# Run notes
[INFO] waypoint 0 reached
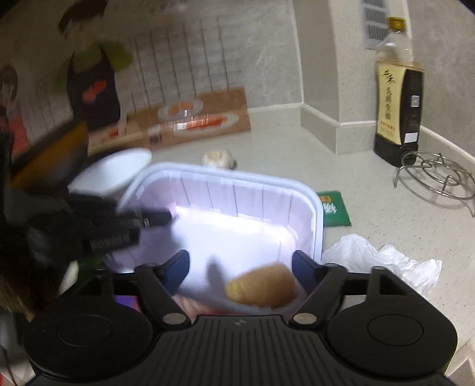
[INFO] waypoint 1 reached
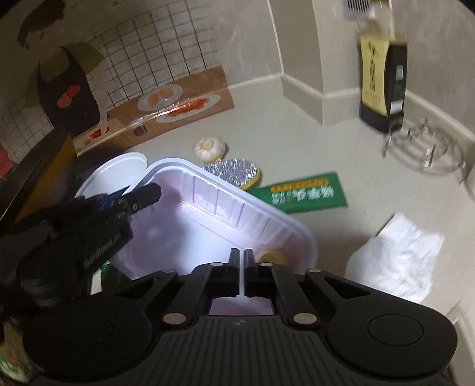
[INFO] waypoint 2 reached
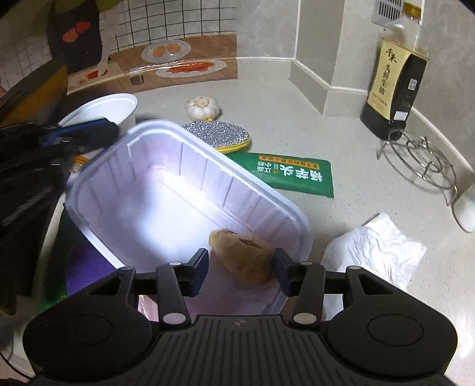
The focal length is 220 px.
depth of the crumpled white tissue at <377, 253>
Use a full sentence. The distance between the camera and the crumpled white tissue at <377, 253> comes out to 166 mm.
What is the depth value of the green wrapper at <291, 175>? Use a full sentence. In camera coordinates, the green wrapper at <291, 175> has a depth of 244 mm.
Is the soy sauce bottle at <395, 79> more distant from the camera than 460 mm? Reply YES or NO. NO.
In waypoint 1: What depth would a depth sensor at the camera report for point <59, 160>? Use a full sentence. The depth of point <59, 160> is 248 mm.
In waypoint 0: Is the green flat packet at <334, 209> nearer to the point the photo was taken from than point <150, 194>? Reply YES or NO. NO.
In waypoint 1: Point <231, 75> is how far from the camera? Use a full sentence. Point <231, 75> is at a depth of 490 mm.
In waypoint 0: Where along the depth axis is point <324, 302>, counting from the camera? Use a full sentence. From the look of it, point <324, 302> is 63 mm from the camera.
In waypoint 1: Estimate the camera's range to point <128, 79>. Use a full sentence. The distance from the camera to point <128, 79> is 426 mm.
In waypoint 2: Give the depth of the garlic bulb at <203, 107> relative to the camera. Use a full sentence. The distance between the camera and the garlic bulb at <203, 107> comes out to 332 mm.
